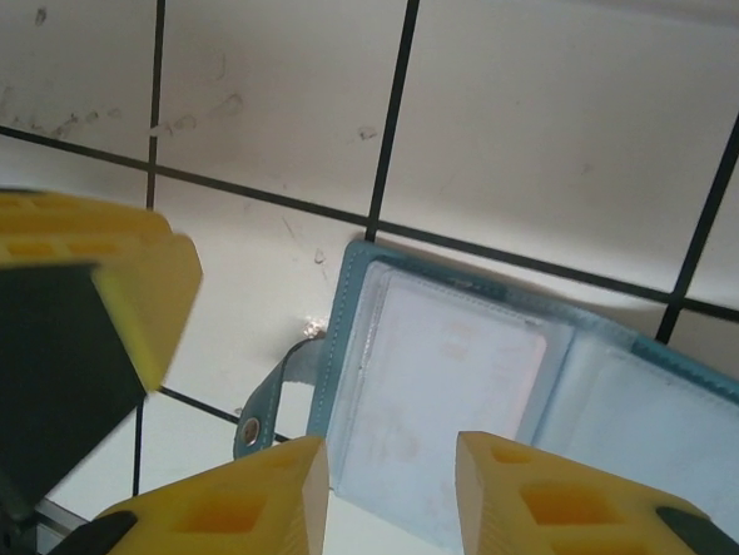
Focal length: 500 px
The surface at (99, 172) has a depth from the camera of 217 mm.
From where the picture was taken, the surface at (534, 414) is about 161 mm away.
Looking through the camera, the card seen at (444, 373) is about 170 mm away.
From the lens, the surface at (573, 436) is about 159 mm away.
Relative to the camera, the surface at (306, 261) sits at a depth of 189 mm.
